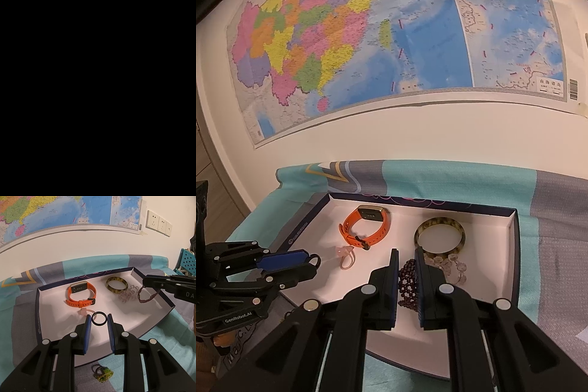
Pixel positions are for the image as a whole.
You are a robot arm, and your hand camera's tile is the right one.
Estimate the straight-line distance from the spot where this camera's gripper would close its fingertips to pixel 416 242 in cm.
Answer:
8.8

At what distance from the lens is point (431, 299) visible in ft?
0.23

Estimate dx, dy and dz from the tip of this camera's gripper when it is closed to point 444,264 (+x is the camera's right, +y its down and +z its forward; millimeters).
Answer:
(43, 24, 49)

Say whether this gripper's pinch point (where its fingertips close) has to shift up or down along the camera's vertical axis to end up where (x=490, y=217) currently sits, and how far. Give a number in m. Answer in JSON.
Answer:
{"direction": "up", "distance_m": 0.021}

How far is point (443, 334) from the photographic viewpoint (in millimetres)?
126

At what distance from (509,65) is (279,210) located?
0.52 m

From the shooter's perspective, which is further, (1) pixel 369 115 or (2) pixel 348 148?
(2) pixel 348 148

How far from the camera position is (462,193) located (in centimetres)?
27.5

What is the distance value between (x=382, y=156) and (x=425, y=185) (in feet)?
0.33

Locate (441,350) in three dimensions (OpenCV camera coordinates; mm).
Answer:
(40, 134, 114)

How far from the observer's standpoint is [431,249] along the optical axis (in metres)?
0.20

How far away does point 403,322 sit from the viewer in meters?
0.15

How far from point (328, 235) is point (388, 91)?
0.24 meters

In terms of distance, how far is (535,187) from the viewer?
207mm

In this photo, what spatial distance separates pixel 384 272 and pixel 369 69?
0.29 m

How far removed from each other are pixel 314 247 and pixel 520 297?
279mm

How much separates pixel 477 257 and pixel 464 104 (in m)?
0.20

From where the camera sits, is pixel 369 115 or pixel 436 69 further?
pixel 369 115

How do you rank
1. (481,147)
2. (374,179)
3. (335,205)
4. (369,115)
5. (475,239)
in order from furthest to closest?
(374,179)
(335,205)
(369,115)
(481,147)
(475,239)

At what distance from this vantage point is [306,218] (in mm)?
281

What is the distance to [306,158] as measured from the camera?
45.5 cm

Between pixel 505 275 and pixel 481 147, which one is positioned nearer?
pixel 505 275

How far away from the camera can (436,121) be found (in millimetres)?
253

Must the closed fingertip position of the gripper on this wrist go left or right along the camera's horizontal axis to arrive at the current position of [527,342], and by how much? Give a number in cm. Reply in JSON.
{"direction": "right", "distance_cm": 4.0}

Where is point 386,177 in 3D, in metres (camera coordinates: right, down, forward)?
(-0.010, -0.034, 0.331)

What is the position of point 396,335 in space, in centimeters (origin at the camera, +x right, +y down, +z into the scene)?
(0.2, 12.9, 13.6)

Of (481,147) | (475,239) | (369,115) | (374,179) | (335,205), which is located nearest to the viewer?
(475,239)
